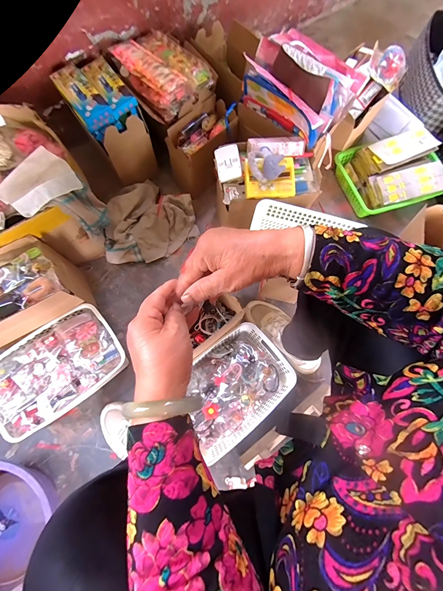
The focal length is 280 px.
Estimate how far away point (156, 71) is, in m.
0.729
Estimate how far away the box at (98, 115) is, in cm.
78.8
